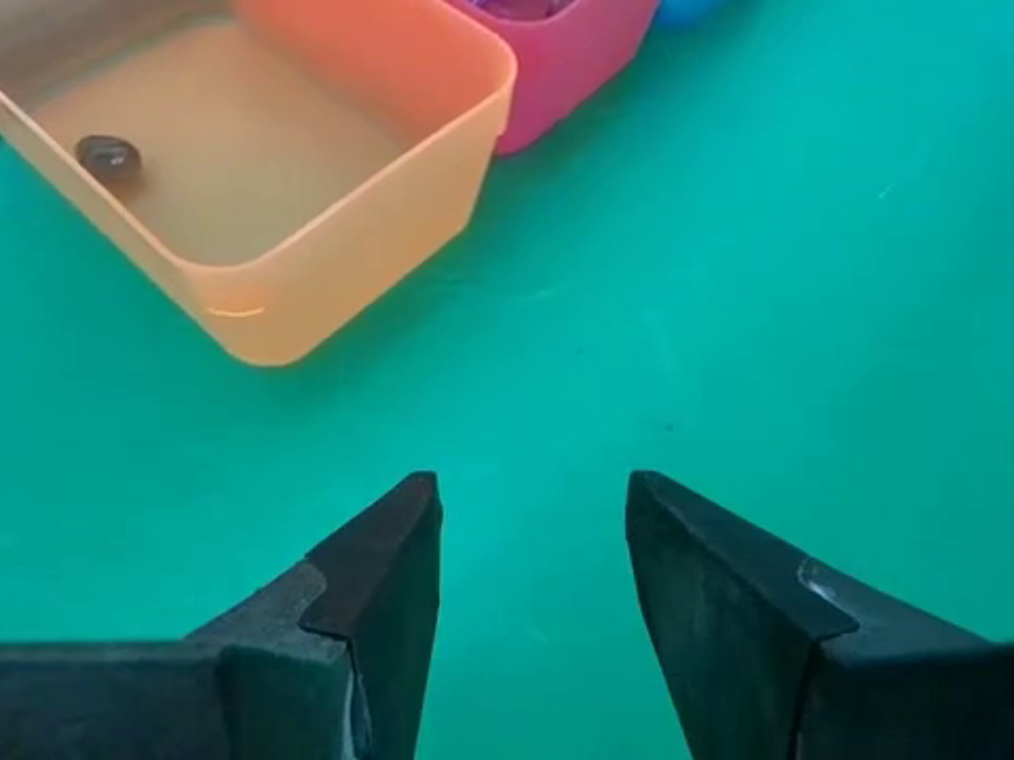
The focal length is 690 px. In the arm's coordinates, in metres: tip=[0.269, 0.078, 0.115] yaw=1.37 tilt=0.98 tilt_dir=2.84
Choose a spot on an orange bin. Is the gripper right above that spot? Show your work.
Orange bin: pixel (256, 169)
Where the gripper would land: (458, 664)
Gap right in the picture ≈ -0.085 m
Gap up in the picture ≈ 0.183 m
Picture right, in the arm's axes = (cos(yaw), sin(yaw)) = (cos(1.37), sin(1.37)) = (0.199, 0.980)
Picture up, in the arm's axes = (-sin(yaw), cos(yaw)) = (-0.980, 0.199)
Move = gap right · picture right + gap up · picture up = -0.085 · (0.199, 0.980) + 0.183 · (-0.980, 0.199) = (-0.196, -0.047) m
New position = tip + move = (0.269, 0.078) + (-0.196, -0.047) = (0.073, 0.031) m
Length of the move = √((-0.196)² + (-0.047)²) = 0.202 m
Lined up (within 0.02 m)? 0.202 ≥ 0.02, so no
